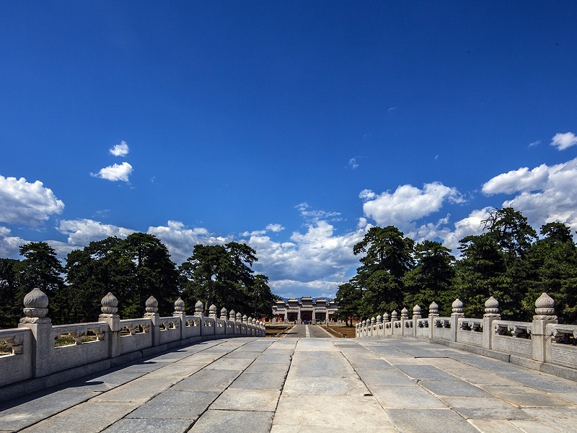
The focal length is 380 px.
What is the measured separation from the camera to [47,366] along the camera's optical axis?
245 inches

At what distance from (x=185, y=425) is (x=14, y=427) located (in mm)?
1860

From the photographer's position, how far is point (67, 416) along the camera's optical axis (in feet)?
15.1

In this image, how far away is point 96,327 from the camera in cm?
796

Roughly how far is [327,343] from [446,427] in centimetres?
1001

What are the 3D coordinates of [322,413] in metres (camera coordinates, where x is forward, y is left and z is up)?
(4.61, -0.41, -2.42)

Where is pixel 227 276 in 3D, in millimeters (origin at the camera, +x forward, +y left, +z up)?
(38593, 6174, -6168)

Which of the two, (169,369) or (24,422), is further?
(169,369)

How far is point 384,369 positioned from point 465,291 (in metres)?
16.1

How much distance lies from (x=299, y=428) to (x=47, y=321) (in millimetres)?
4664

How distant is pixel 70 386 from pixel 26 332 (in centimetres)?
113

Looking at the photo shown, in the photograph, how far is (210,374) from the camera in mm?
7165

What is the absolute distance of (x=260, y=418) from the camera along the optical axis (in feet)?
14.6

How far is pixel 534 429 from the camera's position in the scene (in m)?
4.04

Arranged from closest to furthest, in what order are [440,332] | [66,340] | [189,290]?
1. [440,332]
2. [66,340]
3. [189,290]

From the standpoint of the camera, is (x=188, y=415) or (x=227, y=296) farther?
(x=227, y=296)

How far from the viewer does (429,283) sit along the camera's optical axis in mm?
27980

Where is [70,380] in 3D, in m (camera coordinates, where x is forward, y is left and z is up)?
(6.64, 3.76, -2.84)

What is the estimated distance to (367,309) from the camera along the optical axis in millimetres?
34371

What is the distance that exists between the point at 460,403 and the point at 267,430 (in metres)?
2.80

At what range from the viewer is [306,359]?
9.40 meters

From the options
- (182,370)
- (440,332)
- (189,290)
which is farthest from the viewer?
(189,290)

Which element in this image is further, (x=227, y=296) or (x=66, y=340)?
(x=227, y=296)
